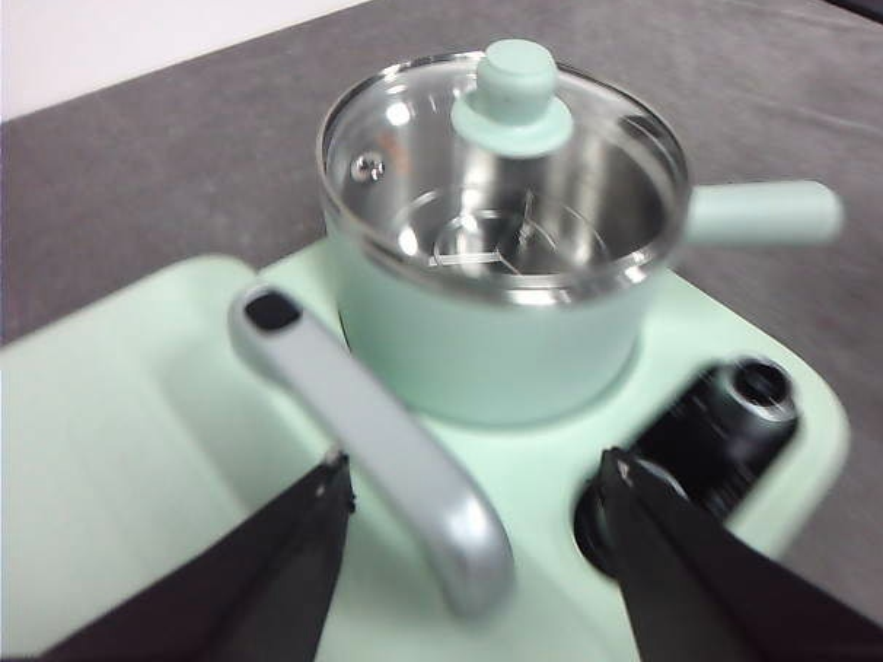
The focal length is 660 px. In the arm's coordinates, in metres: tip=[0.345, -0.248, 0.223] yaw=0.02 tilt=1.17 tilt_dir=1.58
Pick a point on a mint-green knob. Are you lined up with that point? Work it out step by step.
Mint-green knob: pixel (513, 115)
Going straight down, the gripper lands at: (474, 646)
Offset right in the picture ≈ 0.015 m
Offset up in the picture ≈ 0.160 m
Picture right, in the arm's axes = (cos(yaw), sin(yaw)) = (cos(0.02), sin(0.02)) = (1.000, 0.020)
Picture up, in the arm's axes = (-sin(yaw), cos(yaw)) = (-0.020, 1.000)
Move = offset right × picture right + offset up × picture up = 0.015 × (1.000, 0.020) + 0.160 × (-0.020, 1.000) = (0.012, 0.160) m
Goal = tip + move = (0.345, -0.248) + (0.012, 0.160) = (0.357, -0.088) m
Length of the move = √(0.012² + 0.160²) = 0.160 m
Lined up (within 0.02 m)? 0.160 ≥ 0.02, so no
